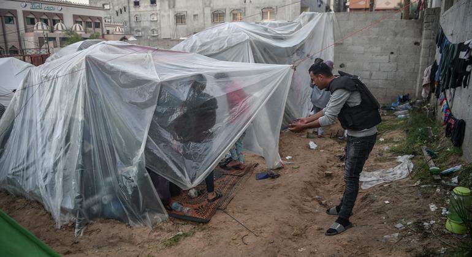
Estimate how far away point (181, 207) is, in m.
3.466
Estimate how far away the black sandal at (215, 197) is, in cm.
373.9
